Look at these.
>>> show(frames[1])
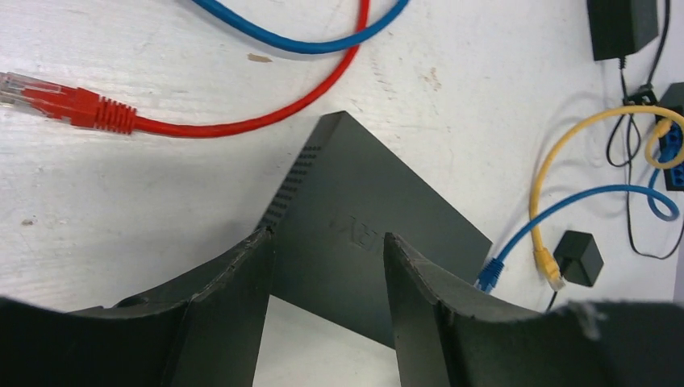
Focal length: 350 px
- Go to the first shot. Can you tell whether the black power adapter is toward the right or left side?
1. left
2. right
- 2
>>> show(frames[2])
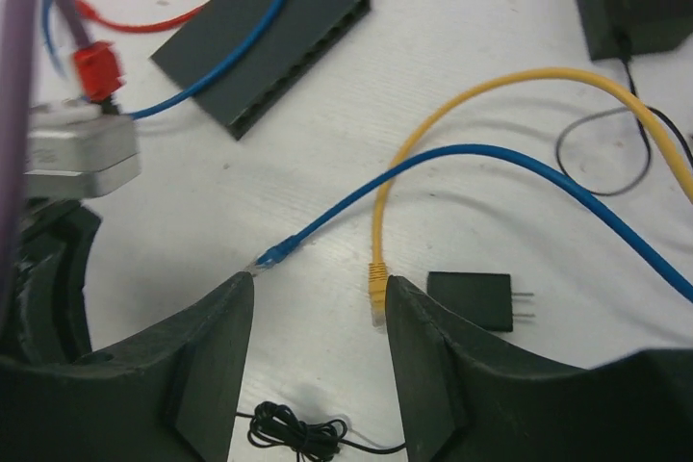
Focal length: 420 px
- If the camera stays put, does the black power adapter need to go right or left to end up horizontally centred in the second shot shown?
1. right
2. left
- 2
